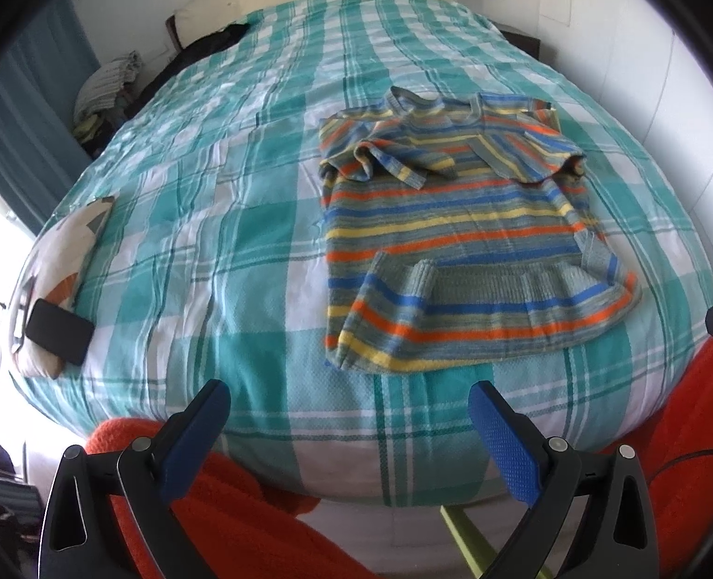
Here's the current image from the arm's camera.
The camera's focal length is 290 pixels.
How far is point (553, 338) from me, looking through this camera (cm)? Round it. 19 cm.
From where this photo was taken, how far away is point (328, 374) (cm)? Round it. 21 cm.
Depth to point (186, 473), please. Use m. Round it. 0.06 m.
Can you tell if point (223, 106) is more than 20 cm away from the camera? Yes.
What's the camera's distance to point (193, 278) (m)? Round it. 0.28 m.
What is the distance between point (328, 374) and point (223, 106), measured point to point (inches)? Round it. 26 in.
